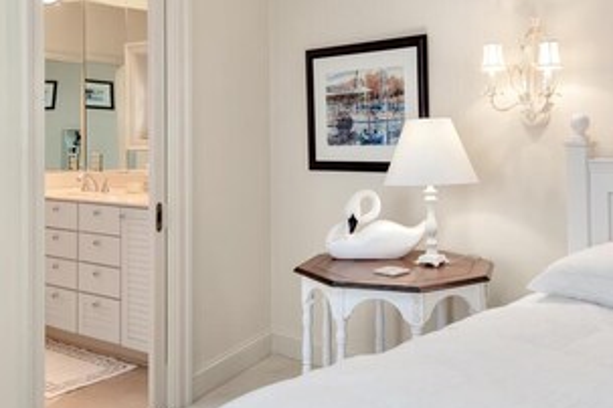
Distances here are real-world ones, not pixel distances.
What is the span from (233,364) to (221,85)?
4.66 ft

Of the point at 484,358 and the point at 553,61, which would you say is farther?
the point at 553,61

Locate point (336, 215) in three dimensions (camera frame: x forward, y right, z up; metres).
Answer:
(3.33, 0.16, -0.05)

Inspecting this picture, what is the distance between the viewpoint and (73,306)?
12.9ft

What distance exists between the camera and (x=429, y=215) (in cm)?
269

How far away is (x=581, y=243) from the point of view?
7.99ft

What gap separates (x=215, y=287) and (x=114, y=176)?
1.48m

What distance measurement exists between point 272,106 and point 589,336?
220cm

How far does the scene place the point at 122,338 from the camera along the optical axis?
3.67 metres

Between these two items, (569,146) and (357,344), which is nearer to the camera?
(569,146)

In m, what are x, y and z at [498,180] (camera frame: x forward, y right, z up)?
(2.76, 0.83, 0.11)

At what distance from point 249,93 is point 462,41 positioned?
1154 millimetres

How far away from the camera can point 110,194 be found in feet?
13.6

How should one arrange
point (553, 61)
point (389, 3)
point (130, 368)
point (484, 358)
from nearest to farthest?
point (484, 358), point (553, 61), point (389, 3), point (130, 368)

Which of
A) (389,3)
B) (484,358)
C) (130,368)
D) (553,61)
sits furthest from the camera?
(130,368)

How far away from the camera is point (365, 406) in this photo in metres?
1.29

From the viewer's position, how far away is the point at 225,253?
10.9 feet

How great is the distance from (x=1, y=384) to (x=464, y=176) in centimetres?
181

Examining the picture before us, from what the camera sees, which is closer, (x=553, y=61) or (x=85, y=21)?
(x=553, y=61)

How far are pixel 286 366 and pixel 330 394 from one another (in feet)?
7.27

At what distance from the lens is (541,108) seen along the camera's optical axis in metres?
2.59

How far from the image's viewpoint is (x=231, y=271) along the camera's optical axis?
3362 millimetres

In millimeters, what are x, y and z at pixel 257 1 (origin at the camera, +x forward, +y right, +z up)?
(3394, -260, 1101)
